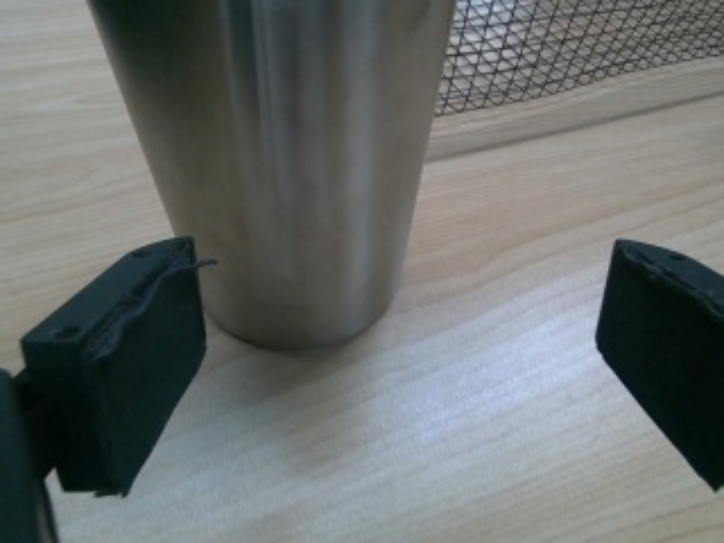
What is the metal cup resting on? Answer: The metal cup is resting on a light wooden surface.
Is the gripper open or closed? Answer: The gripper is open, with its two jaws spread apart.
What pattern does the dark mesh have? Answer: A criss-cross grid of thin lines
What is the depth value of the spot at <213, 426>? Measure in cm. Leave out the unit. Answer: 17.0
